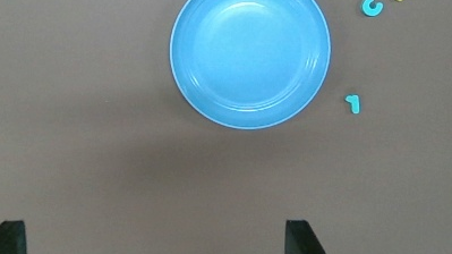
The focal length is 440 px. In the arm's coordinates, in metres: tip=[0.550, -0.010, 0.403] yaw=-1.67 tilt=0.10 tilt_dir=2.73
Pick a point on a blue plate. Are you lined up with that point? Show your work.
Blue plate: at (249, 49)
Spot straight below the gripper: (185, 57)
Error right in the picture ≈ 0.081 m
Error up in the picture ≈ 0.007 m
Picture right, in the arm's axes = (cos(yaw), sin(yaw)) = (cos(-1.67), sin(-1.67)) = (-0.099, -0.995)
Picture up, in the arm's axes = (-sin(yaw), cos(yaw)) = (0.995, -0.099)
Move = error right × picture right + error up × picture up = 0.081 × (-0.099, -0.995) + 0.007 × (0.995, -0.099) = (-0.001, -0.081) m
New position = tip + move = (0.550, -0.010) + (-0.001, -0.081) = (0.549, -0.091) m
Distance to move = √((-0.001)² + (-0.081)²) = 0.081 m
Lined up (within 0.02 m)? 0.081 ≥ 0.02, so no
